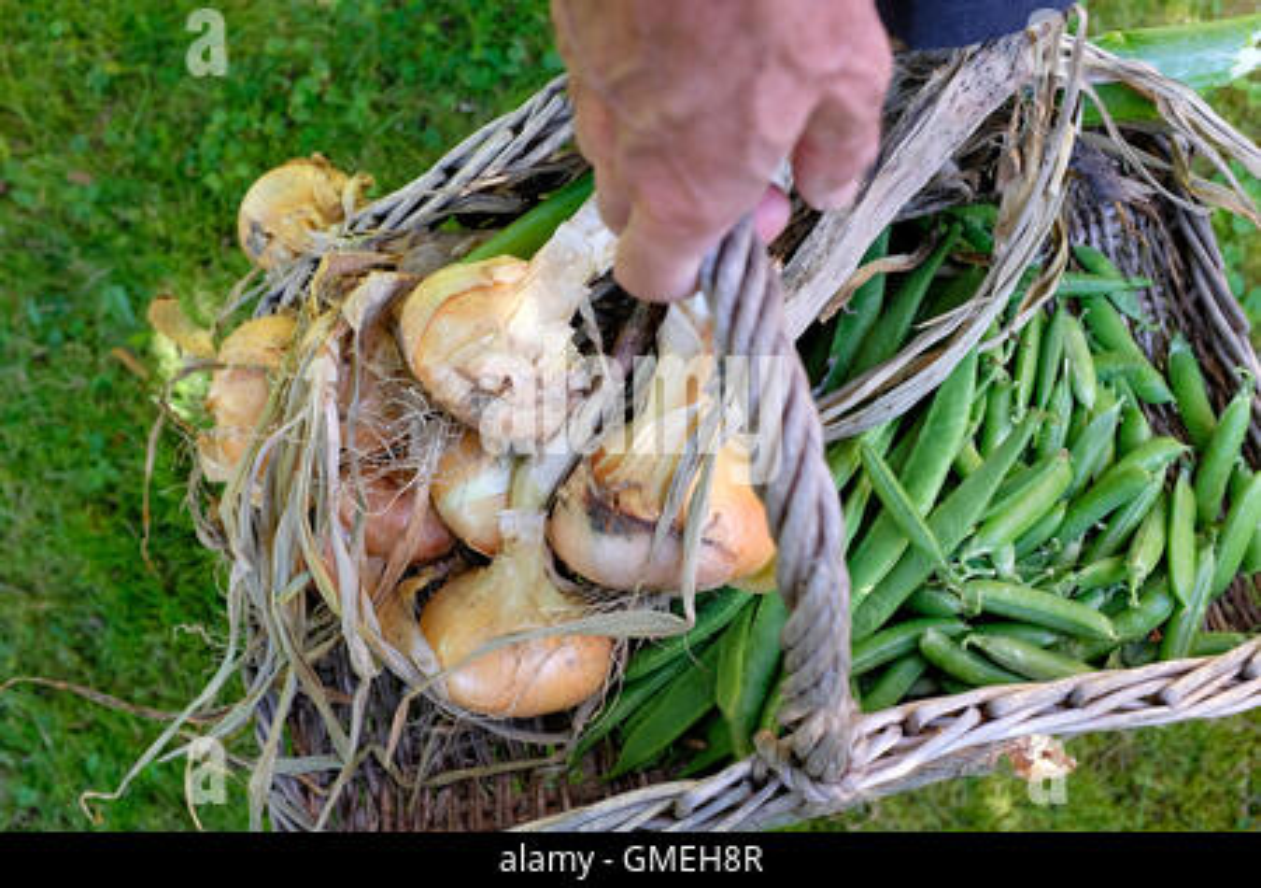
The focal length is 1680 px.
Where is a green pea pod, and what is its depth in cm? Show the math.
Pixel: (917, 477)
Edges: (856, 600), (976, 354)
Apparent size = sqrt((976 - 856)^2 + (600 - 354)^2) = 274 px
Actual size ≈ 11.6 cm
Depth = focal length * actual size / apparent size = 1680 * 11.6 / 274 = 71.1 cm
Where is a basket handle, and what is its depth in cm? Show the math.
Pixel: (791, 511)
Edges: (746, 219), (836, 780)
Apparent size = sqrt((836 - 746)^2 + (780 - 219)^2) = 568 px
Actual size ≈ 17.9 cm
Depth = focal length * actual size / apparent size = 1680 * 17.9 / 568 = 52.9 cm
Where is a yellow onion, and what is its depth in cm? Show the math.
Pixel: (645, 480)
Edges: (640, 586), (696, 306)
Apparent size = sqrt((696 - 640)^2 + (586 - 306)^2) = 286 px
Actual size ≈ 11.0 cm
Depth = focal length * actual size / apparent size = 1680 * 11.0 / 286 = 64.6 cm
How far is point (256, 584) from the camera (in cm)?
68.1
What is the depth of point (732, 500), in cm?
64.5
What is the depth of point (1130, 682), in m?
0.67
